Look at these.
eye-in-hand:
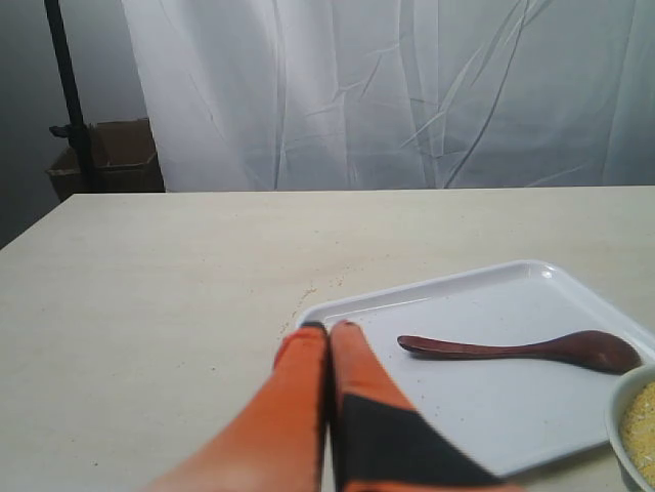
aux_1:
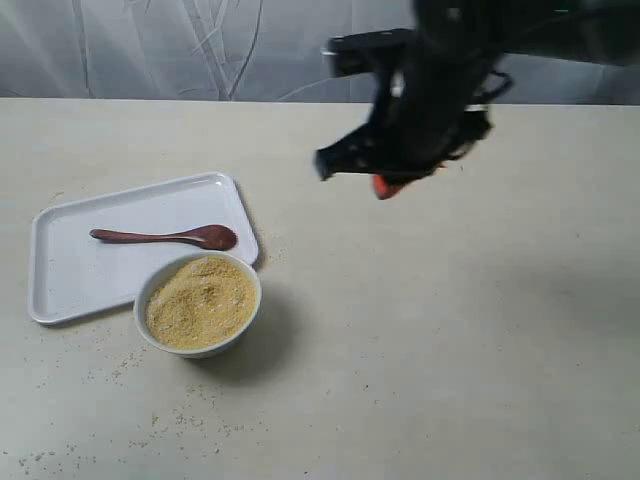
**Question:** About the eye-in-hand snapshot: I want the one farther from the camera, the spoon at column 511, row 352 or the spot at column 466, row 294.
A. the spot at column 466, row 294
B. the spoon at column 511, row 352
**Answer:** A

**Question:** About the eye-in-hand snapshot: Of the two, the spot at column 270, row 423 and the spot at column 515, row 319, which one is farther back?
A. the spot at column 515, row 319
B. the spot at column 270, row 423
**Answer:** A

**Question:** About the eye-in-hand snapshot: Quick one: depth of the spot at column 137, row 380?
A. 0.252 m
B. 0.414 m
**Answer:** B

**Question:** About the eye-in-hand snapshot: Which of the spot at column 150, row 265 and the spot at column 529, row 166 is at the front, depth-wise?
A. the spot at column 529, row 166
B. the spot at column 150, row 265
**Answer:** B

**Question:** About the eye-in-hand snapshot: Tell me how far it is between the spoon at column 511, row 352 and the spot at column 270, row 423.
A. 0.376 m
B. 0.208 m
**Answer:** A

